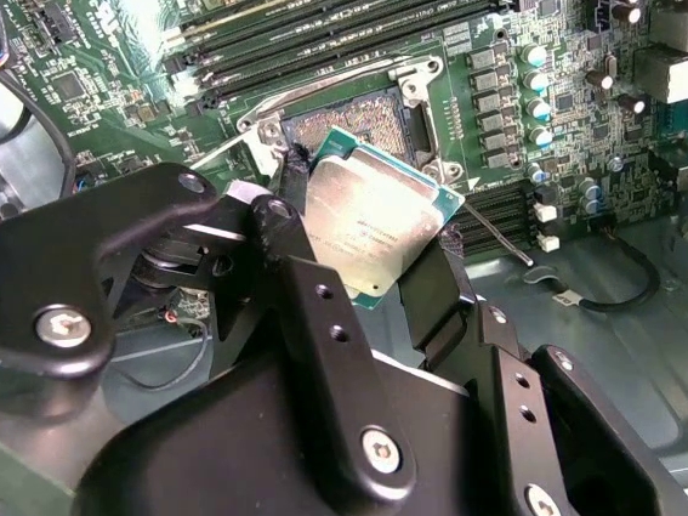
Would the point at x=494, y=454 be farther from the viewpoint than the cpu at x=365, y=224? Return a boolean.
False

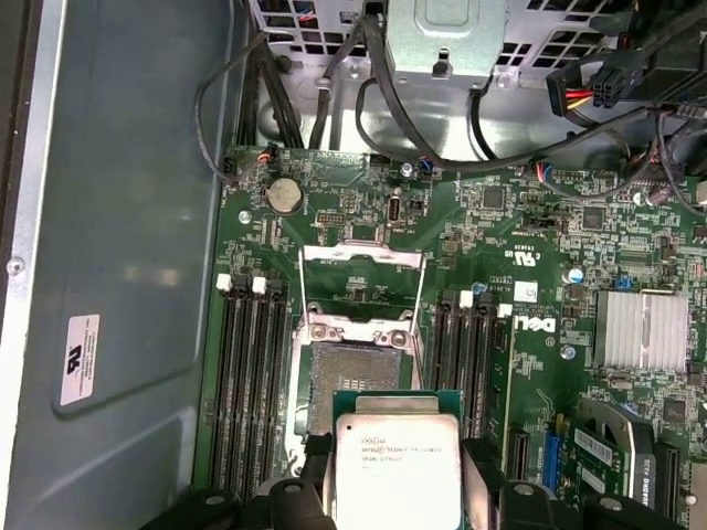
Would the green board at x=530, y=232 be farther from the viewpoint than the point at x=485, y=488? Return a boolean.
True

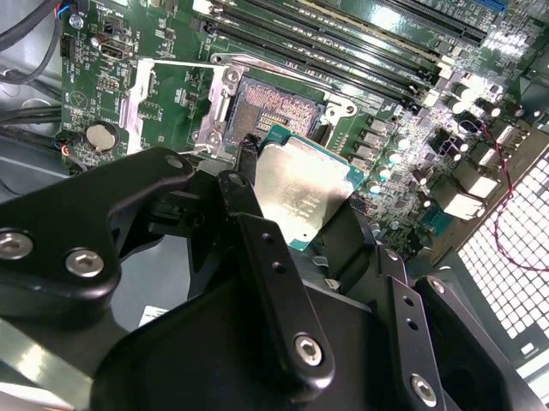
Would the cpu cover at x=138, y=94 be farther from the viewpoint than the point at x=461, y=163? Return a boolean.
False

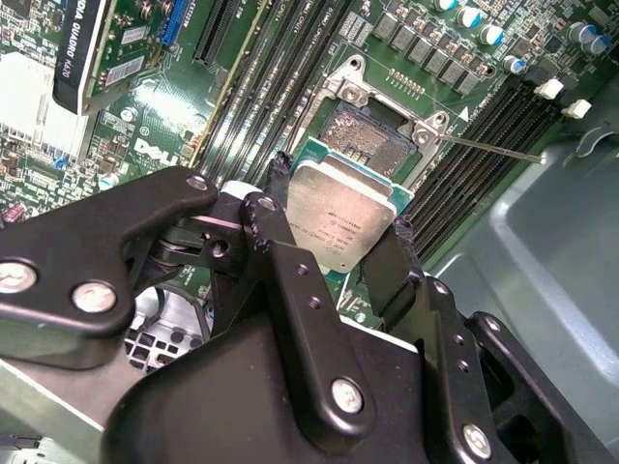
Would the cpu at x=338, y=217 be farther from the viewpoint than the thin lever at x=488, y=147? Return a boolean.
False

